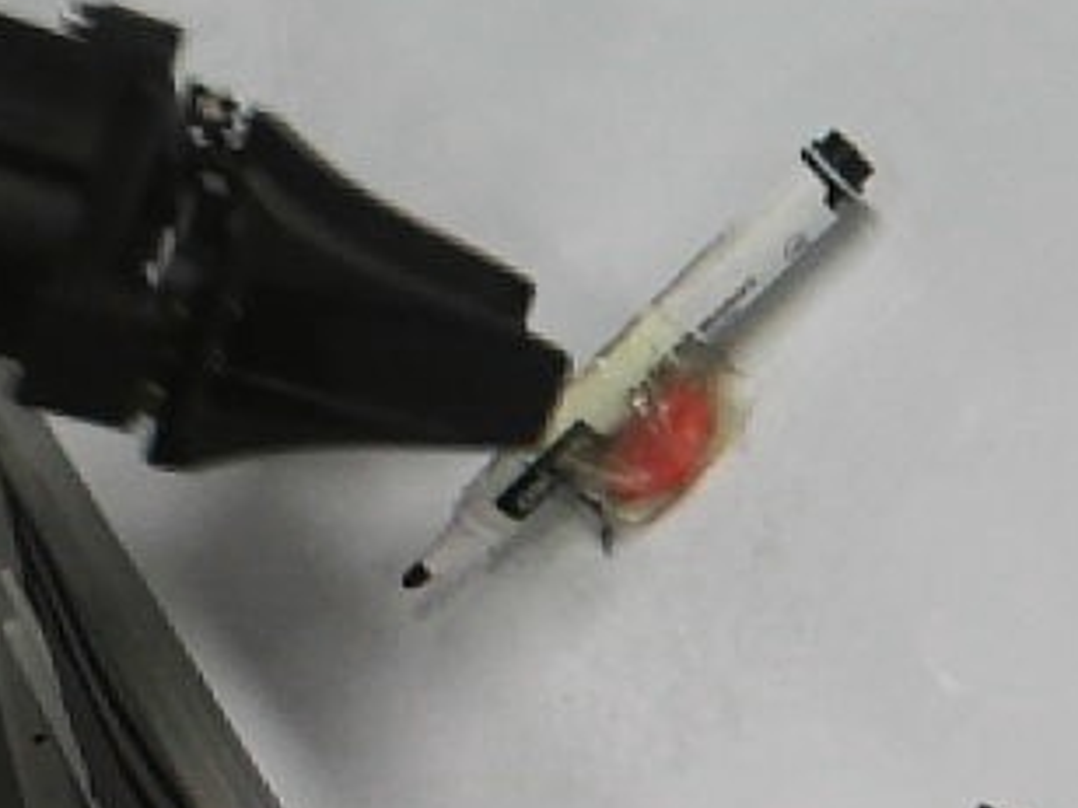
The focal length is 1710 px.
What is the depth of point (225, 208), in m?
0.280
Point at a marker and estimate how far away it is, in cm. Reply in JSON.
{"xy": [771, 239], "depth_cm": 35.5}
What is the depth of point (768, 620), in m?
0.344
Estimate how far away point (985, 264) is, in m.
0.335
